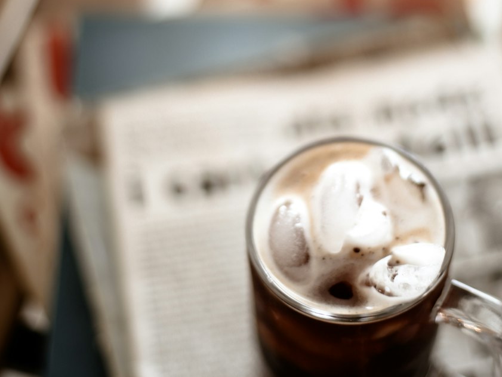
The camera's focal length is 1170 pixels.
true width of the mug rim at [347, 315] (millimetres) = 77
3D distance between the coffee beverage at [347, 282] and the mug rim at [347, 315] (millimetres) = 13
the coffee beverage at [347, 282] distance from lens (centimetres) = 43.5
